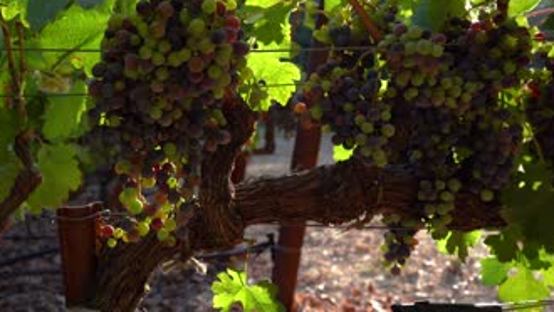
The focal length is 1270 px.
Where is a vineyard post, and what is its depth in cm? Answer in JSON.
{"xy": [78, 250], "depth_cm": 132.9}
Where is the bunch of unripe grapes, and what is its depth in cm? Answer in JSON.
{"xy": [167, 93], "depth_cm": 95.4}
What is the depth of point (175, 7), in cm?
94.0
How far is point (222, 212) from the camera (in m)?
1.223
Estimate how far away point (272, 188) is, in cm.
124.2
